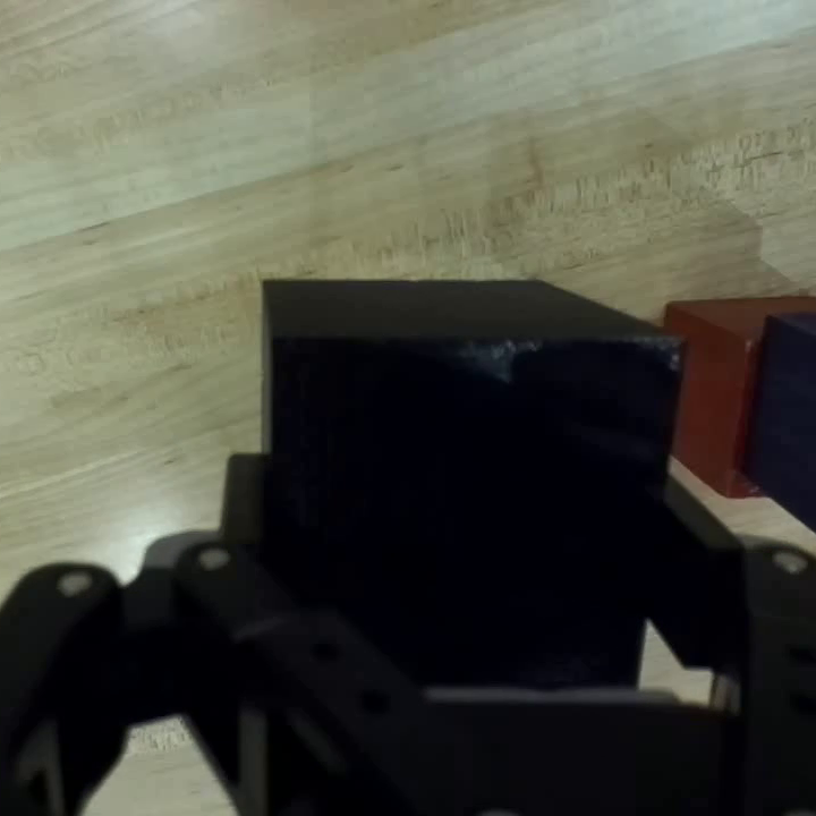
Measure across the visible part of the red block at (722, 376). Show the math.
Physical size ≈ 6.1 cm
Opposite edges: (683, 464), (759, 297)
Apparent size = √((759 − 683)² + (464 − 297)²) = 183 px
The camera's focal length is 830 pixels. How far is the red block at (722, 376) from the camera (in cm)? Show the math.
Distance = focal length × physical size ÷ apparent size = 830 × 6.1 ÷ 183 = 27.7 cm
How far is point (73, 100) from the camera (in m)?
0.257
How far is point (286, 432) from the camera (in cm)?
13.5
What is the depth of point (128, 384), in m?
0.289
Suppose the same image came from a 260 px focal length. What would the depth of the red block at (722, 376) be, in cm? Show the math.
Distance = focal length × physical size ÷ apparent size = 260 × 6.1 ÷ 183 = 8.7 cm
